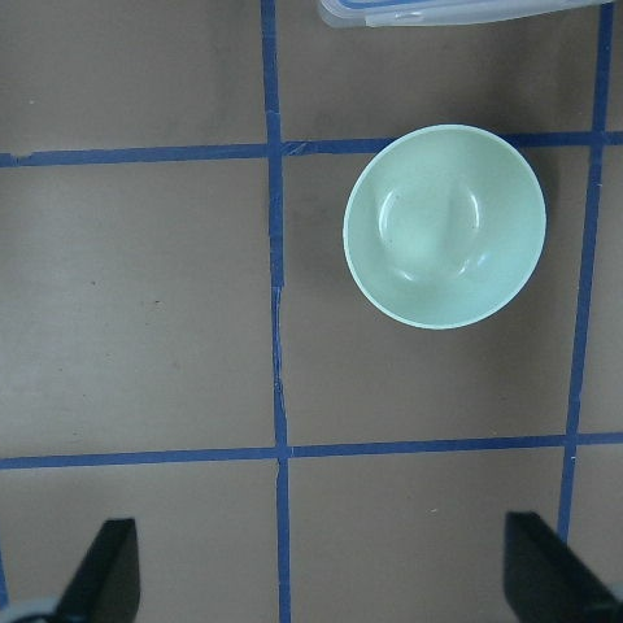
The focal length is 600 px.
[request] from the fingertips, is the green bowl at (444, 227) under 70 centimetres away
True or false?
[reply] true
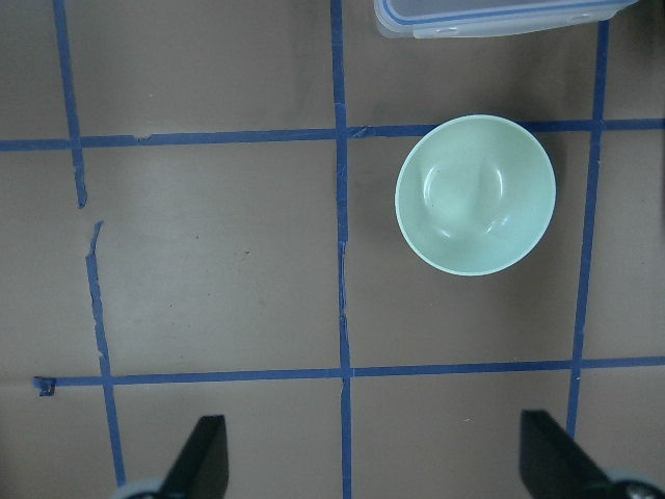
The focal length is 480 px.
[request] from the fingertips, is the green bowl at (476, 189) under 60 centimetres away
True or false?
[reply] true
